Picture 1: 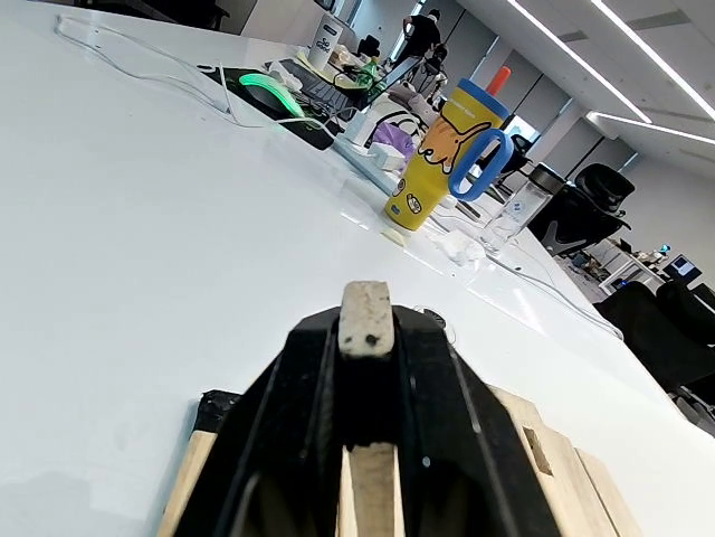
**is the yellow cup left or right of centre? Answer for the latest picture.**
Right

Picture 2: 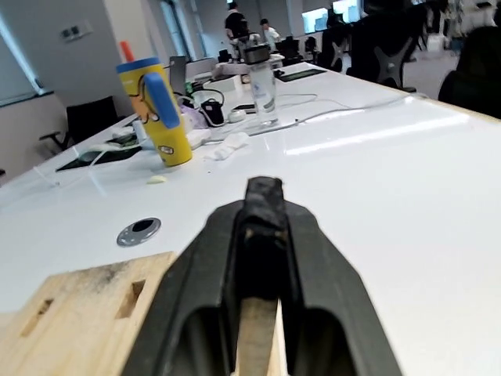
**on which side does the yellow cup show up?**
Left

